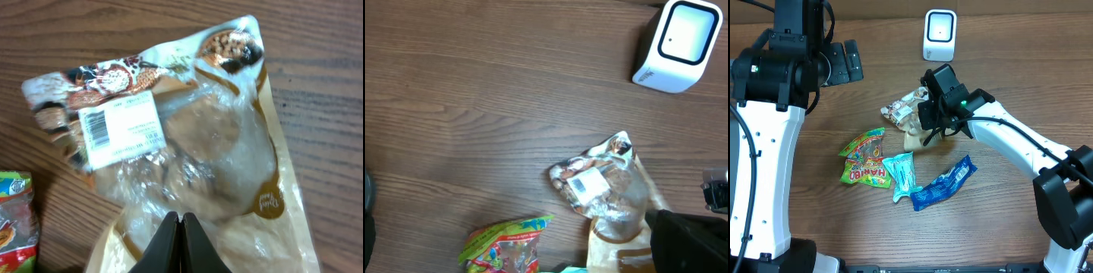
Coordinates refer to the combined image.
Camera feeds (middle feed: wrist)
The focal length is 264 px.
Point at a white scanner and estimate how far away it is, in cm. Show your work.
Position in the image: (677, 44)
Edges: (651, 35), (709, 57)
Span in pixels = sqrt((709 - 651)^2 + (57 - 35)^2) = 62 px
Actual span ≈ 9.0 cm
Distance from the camera = focal length * actual span / span in pixels = 264 * 9.0 / 62 = 38.3 cm
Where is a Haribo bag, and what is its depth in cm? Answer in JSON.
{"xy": [504, 249], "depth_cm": 35.6}
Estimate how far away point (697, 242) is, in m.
0.067
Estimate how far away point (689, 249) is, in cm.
6.8
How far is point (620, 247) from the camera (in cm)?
39.8
